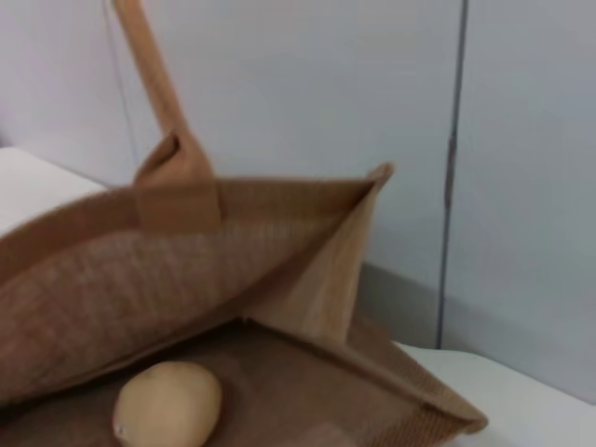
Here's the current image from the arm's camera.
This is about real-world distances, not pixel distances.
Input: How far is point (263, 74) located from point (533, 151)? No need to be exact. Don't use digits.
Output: Twenty-two centimetres.
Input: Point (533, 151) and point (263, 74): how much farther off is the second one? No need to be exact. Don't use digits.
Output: Twelve centimetres.
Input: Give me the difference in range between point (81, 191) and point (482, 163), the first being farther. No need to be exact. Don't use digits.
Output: Thirty-five centimetres.
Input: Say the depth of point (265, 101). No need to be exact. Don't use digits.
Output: Forty-seven centimetres.
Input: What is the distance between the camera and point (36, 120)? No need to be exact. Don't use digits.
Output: Seventy-seven centimetres.
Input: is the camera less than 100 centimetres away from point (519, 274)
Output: Yep.
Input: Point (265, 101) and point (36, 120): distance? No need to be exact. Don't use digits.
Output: Forty-five centimetres.
